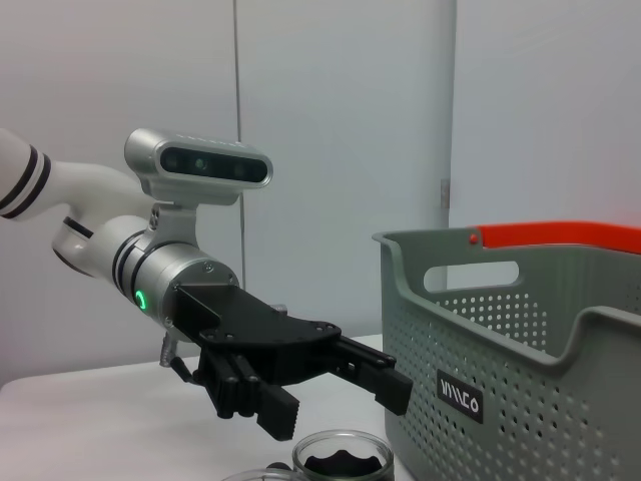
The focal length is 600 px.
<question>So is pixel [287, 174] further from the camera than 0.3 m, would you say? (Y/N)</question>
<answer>Y</answer>
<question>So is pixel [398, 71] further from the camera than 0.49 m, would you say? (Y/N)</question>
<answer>Y</answer>
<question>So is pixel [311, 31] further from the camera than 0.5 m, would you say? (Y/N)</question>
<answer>Y</answer>
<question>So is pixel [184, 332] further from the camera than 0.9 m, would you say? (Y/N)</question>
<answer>N</answer>
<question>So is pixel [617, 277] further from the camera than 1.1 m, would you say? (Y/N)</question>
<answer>N</answer>
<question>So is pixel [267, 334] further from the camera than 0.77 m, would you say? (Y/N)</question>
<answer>N</answer>
